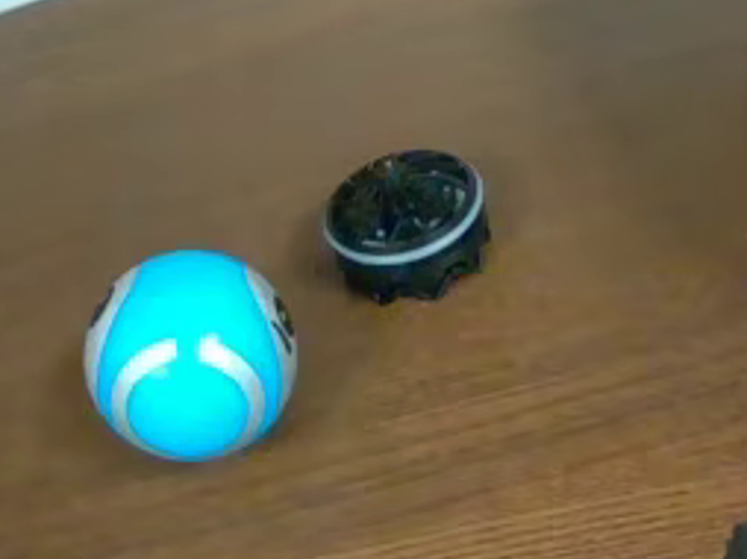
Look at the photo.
How wide is the blue ball where the fingers would close on it (centimeters)? 5.7 centimetres.
Please report the distance between the lens and the blue ball. Measure in centimeters. 25.0 centimetres.
